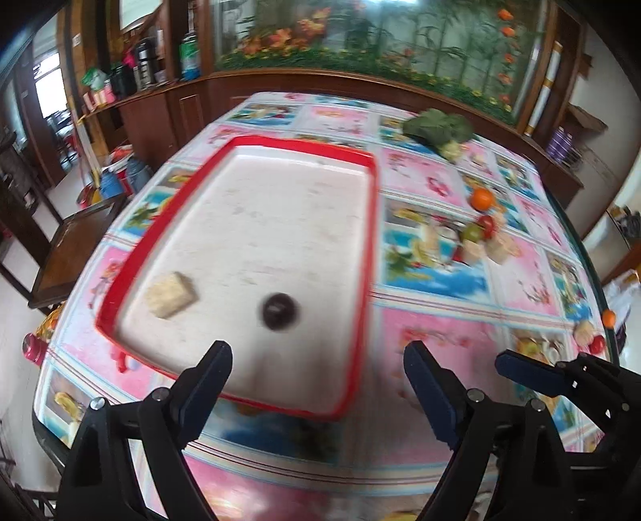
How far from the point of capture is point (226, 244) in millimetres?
216

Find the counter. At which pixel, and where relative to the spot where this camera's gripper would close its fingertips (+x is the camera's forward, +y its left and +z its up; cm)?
(441,321), offset (6.1, -10.8, -0.4)

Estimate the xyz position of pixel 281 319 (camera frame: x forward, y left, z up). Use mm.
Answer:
(161, 24, -29)

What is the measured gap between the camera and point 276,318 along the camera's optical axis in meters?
0.159

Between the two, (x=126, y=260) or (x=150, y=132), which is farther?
(x=150, y=132)

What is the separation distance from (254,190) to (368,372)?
0.223 meters

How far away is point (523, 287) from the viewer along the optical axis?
220 millimetres

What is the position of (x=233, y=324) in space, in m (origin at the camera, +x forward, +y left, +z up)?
(0.174, 0.062, -0.036)

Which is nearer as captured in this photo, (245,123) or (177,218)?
(177,218)

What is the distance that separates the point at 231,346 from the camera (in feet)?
0.541

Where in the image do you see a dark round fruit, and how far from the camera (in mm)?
(279, 311), 159 mm

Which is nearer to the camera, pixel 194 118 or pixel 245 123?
pixel 245 123

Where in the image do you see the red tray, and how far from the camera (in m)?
[371, 225], 0.213 m

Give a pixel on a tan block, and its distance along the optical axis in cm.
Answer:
(171, 295), 15.9 cm

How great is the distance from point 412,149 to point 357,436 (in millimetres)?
432

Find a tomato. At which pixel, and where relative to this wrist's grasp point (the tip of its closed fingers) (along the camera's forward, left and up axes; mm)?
[487,226], offset (103, -199, 93)

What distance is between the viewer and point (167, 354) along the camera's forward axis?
0.155 meters

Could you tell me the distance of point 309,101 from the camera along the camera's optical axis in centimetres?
44.8

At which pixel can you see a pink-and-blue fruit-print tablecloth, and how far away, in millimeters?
(437, 180), 318 millimeters

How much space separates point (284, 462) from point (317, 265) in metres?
0.156

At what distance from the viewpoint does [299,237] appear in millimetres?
227

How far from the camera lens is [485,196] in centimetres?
26.6

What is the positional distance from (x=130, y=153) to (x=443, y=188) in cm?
174.8
